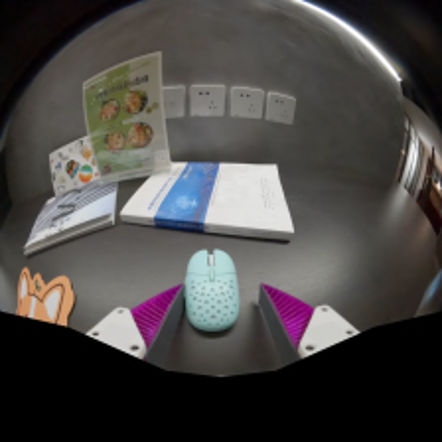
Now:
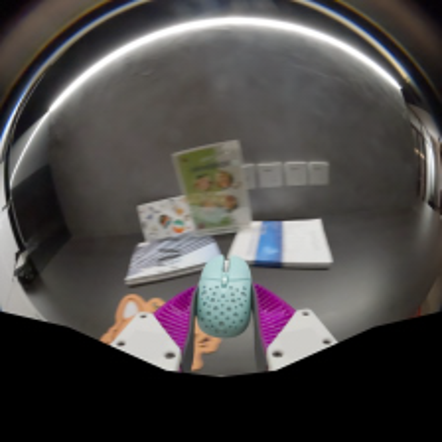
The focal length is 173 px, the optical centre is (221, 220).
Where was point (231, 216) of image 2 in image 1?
[145, 154]
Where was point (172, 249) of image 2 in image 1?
[70, 204]
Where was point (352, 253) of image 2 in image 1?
[325, 221]
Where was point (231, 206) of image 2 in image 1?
[144, 139]
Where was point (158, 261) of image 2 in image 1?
[52, 221]
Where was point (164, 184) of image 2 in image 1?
[76, 123]
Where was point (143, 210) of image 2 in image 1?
[53, 158]
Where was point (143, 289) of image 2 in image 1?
[35, 259]
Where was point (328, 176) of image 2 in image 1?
[293, 115]
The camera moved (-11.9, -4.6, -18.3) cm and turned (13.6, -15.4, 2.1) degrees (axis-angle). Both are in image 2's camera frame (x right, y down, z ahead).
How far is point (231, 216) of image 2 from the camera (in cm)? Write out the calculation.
Same point in image 1: (145, 154)
Lens distortion: too large to triangulate
Depth by eye ≈ 60.2 cm
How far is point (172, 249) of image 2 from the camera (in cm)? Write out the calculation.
Same point in image 1: (70, 204)
Lens distortion: too large to triangulate
Depth by eye ≈ 57.7 cm
